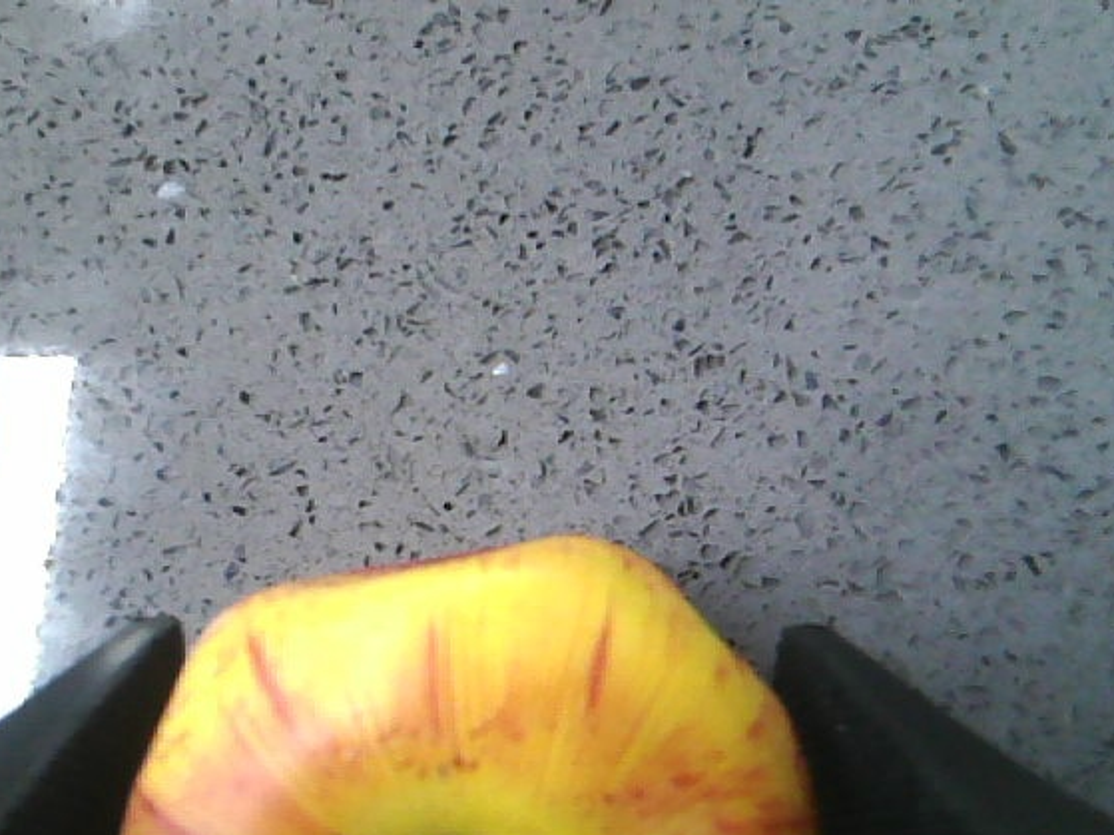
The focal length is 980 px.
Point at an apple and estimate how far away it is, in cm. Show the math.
Location: (509, 752)
Edge pixels: (152, 746), (796, 746)
Size in the image = 796 - 152 = 644 px
Actual size ≈ 5.8 cm
Distance = focal length * actual size / size in the image = 980 * 5.8 / 644 = 8.8 cm
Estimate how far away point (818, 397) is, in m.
0.152
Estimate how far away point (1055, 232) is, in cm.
15.7
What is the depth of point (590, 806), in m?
0.084
